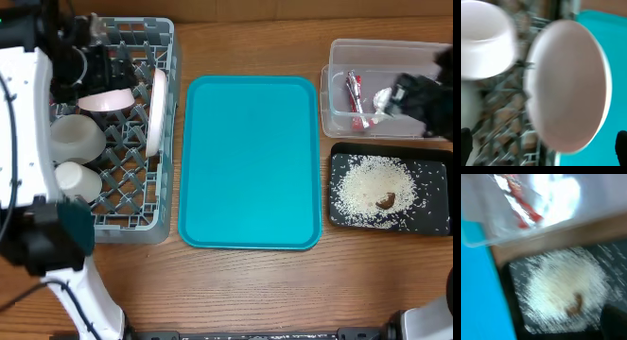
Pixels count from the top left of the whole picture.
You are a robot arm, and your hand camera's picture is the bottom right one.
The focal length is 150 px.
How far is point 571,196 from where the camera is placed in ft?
0.901

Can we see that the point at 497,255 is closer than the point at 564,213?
No

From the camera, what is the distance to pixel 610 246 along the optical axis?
11.13 inches

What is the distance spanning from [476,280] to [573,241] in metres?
0.227

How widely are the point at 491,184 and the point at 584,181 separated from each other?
0.175m

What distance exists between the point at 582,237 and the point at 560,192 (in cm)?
9.2

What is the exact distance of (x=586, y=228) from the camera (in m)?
0.284

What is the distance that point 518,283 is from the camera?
315mm

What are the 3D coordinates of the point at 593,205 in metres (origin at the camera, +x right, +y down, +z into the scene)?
(0.086, -0.090, 0.273)

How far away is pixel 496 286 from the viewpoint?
32.1cm

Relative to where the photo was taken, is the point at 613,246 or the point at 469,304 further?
the point at 469,304

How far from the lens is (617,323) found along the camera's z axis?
0.082 metres

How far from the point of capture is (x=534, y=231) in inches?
11.54

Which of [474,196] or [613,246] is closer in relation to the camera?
[474,196]

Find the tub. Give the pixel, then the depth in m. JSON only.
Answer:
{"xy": [534, 201], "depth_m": 0.279}

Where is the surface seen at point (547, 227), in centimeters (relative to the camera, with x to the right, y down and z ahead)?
(0.7, -5.6, 29.0)

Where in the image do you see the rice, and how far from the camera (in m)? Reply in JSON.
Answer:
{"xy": [561, 284], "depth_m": 0.301}

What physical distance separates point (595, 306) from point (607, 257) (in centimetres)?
9.8

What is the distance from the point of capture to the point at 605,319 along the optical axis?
0.305ft
